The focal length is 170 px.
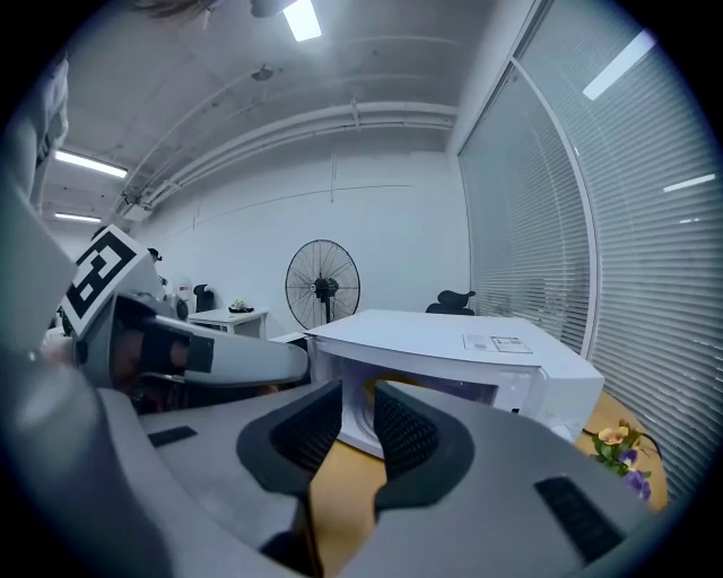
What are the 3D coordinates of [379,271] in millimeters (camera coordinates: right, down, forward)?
(165, -223, 1672)

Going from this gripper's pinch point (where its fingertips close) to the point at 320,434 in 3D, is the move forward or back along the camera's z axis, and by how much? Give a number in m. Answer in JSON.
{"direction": "back", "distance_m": 0.029}

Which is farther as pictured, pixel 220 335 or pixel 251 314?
pixel 251 314

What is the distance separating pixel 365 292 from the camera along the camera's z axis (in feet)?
5.591

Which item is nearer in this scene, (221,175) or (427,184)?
(427,184)

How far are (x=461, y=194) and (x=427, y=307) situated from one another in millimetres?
1124

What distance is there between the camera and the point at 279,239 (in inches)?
70.84

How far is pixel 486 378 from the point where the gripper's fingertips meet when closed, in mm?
168

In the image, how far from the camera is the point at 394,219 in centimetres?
162.1

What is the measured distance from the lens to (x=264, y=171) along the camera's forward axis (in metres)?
1.768

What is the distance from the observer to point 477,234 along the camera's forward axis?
3.990 ft

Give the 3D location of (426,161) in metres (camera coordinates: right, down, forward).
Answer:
(0.706, -1.457, 1.539)

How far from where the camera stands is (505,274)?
913 millimetres

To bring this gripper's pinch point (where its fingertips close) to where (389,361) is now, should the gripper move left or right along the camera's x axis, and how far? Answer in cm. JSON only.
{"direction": "right", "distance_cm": 4.4}

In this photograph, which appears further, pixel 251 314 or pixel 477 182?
pixel 251 314

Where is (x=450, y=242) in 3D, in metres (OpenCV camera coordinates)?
(0.861, -0.510, 1.529)

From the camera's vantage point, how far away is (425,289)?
63.20 inches

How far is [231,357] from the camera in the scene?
0.253 ft

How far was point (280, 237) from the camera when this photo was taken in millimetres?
1797

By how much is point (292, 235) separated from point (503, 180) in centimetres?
196.3

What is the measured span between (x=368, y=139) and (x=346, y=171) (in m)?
0.513

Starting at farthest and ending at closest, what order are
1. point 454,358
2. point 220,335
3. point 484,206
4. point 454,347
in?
point 484,206
point 454,347
point 454,358
point 220,335

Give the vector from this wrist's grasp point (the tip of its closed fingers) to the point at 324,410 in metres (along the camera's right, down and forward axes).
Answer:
(-0.014, 0.014, -0.021)

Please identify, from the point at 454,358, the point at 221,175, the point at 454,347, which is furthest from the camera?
the point at 221,175

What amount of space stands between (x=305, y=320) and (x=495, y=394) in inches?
60.78

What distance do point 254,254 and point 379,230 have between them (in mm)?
1501

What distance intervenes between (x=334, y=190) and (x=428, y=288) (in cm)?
143.8
